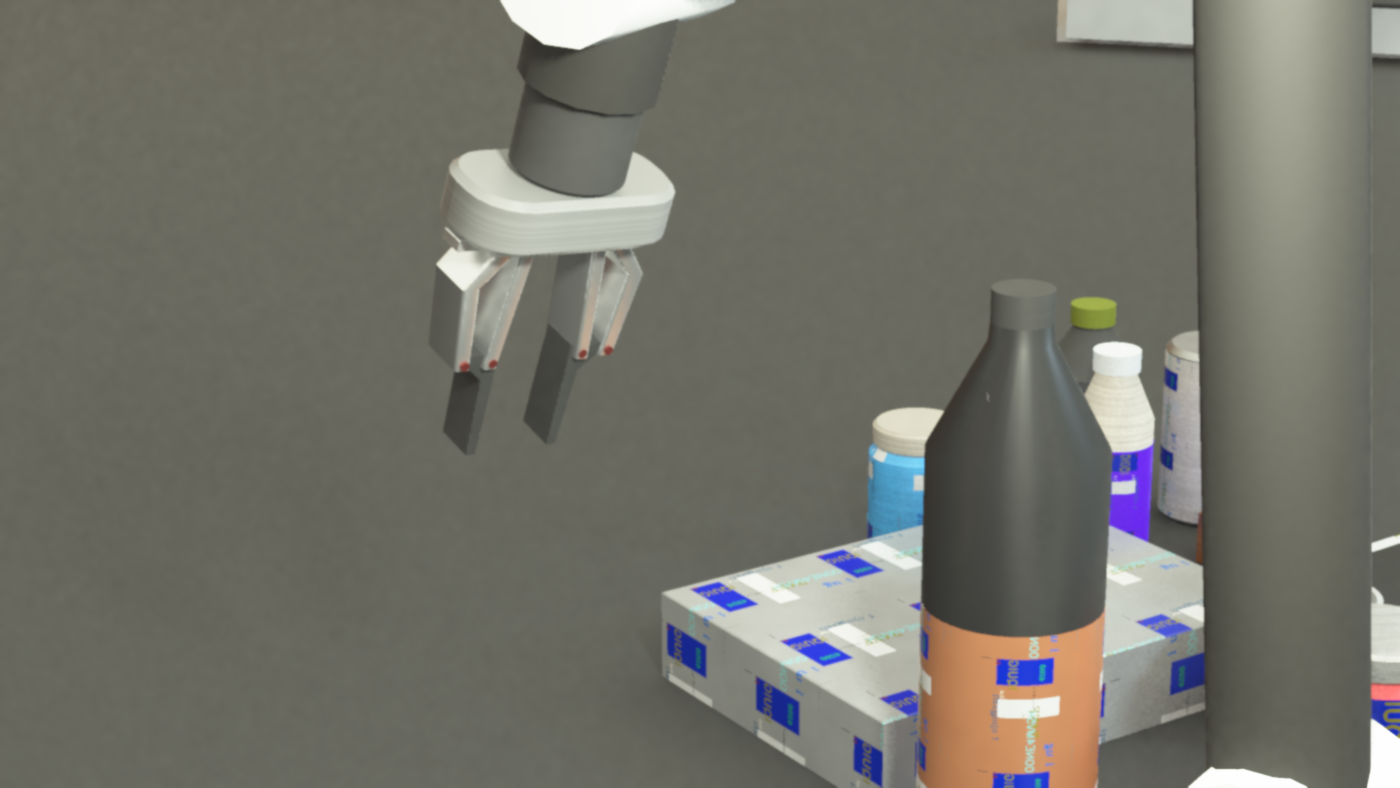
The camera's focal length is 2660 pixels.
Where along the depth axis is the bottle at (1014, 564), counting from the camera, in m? 1.22m
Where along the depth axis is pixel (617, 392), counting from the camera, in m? 2.07m
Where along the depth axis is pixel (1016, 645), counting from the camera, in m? 1.24m
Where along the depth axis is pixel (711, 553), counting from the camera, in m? 1.75m
